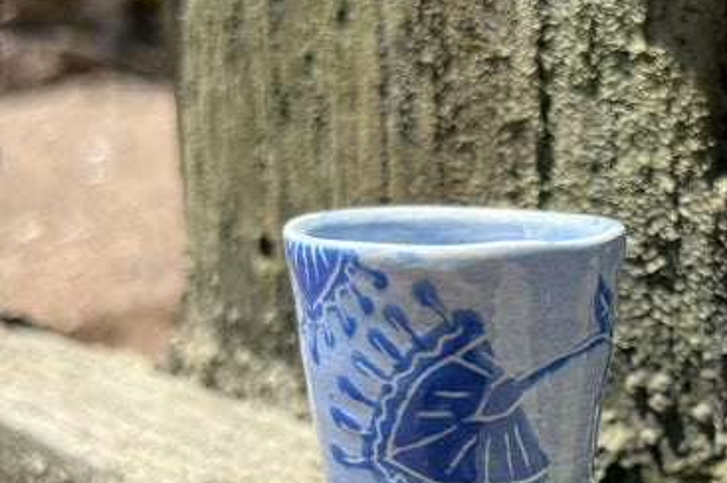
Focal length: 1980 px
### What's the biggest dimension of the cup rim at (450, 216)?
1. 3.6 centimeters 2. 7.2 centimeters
2. 7.2 centimeters

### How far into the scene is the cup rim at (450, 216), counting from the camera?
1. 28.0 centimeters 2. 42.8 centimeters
2. 42.8 centimeters

